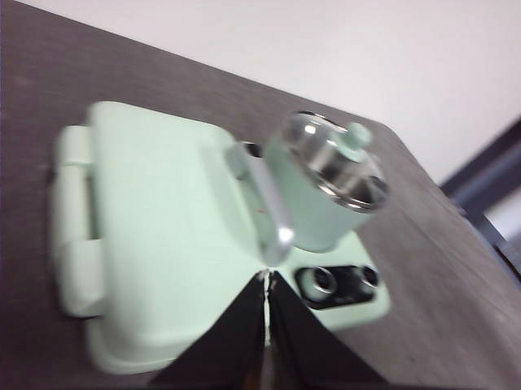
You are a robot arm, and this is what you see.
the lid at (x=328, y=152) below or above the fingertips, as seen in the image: Above.
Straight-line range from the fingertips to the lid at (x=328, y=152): 13 inches.
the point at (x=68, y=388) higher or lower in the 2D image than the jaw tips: Lower.
